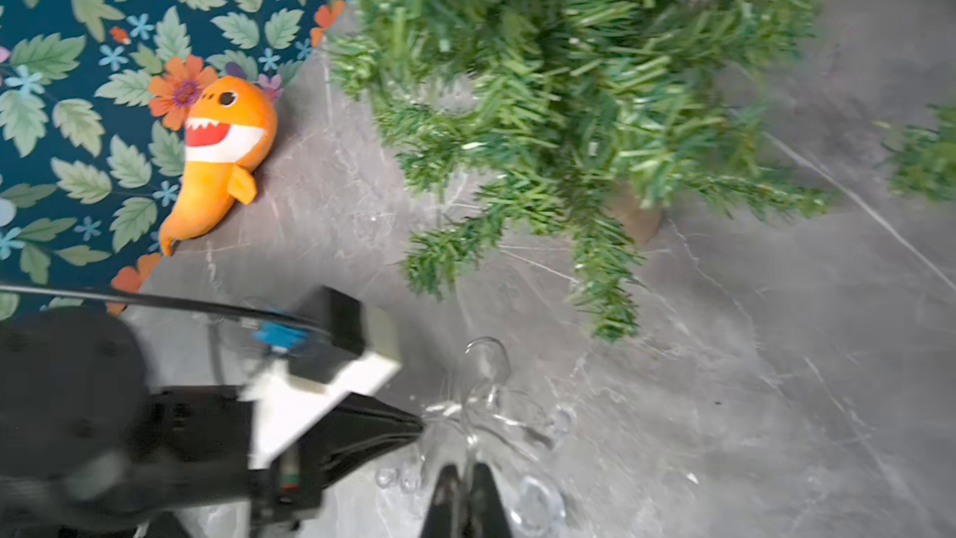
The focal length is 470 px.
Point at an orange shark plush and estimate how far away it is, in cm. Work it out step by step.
Position in the image: (232, 116)
Opposite edges: (194, 237), (245, 81)
Span in pixels = √((245 - 194)² + (237 - 81)²) = 164 px
Physical span ≈ 19.8 cm
Distance from the camera = focal length × physical span / span in pixels = 470 × 19.8 / 164 = 56.7 cm
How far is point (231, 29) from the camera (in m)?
0.716
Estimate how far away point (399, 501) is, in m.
0.362
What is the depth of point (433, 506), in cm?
8.6
